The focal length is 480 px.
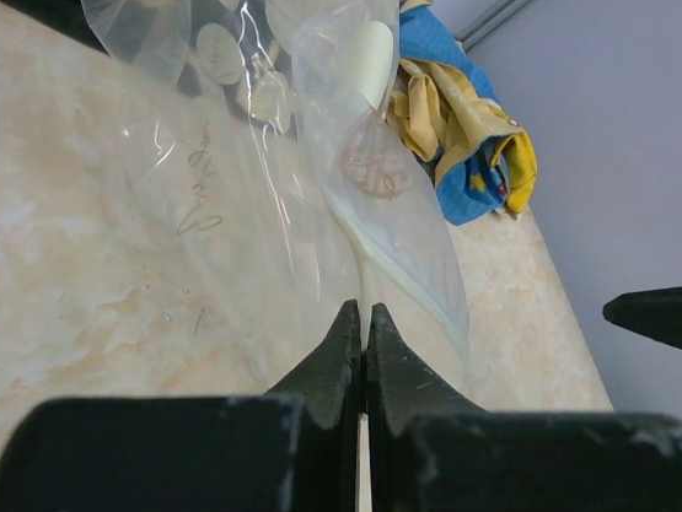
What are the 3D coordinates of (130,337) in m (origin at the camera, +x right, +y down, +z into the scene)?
(-0.128, 0.049, 0.298)

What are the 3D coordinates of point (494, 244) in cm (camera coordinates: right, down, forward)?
(20.7, -1.5, 63.5)

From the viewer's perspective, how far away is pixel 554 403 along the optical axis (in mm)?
584

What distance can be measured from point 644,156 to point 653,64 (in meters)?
0.131

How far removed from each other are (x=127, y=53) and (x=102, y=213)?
107 millimetres

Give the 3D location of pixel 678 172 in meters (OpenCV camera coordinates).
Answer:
(0.479, -0.118, 0.650)

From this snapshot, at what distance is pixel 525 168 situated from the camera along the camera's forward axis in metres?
0.591

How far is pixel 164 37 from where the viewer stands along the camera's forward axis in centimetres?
24.8

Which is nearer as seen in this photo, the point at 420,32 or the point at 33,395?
the point at 33,395

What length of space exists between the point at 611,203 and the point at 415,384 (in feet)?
2.491

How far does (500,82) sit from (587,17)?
0.543 feet

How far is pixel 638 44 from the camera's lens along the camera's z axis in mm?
675

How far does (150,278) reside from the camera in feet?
1.050

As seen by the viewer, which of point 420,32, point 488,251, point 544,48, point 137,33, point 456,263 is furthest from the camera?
point 544,48

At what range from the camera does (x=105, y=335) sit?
289 mm

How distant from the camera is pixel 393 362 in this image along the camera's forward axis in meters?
0.096

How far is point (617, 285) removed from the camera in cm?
72.0

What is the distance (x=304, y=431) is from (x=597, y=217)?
80.8 cm

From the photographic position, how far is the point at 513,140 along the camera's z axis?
0.568m

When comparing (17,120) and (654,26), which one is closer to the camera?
(17,120)

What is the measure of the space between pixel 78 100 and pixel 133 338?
6.66 inches

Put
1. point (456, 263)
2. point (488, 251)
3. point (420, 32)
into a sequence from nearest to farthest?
point (456, 263)
point (488, 251)
point (420, 32)

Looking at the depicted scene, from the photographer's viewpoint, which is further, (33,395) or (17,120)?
(17,120)
